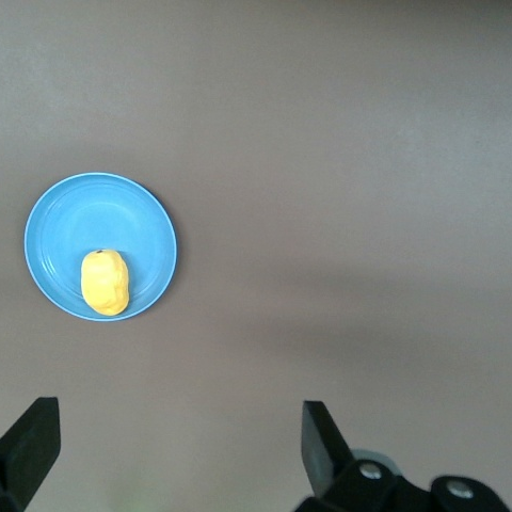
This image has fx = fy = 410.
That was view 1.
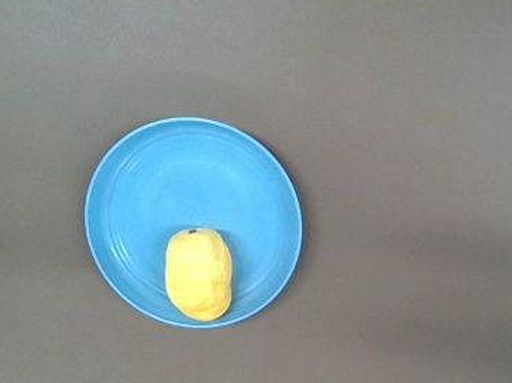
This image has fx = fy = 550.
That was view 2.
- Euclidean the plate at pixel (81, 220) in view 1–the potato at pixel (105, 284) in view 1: 10 centimeters
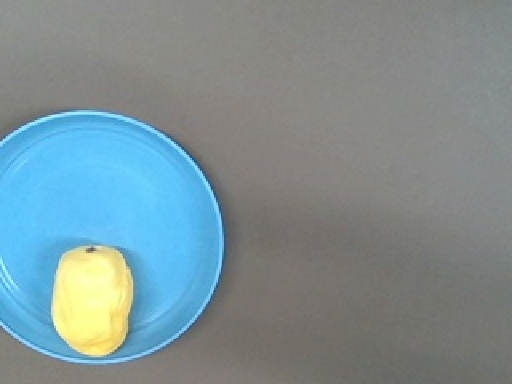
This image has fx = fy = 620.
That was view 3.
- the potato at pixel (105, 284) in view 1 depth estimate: 52 centimeters
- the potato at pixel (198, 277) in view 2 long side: 9 centimeters
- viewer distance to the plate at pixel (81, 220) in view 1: 55 centimeters
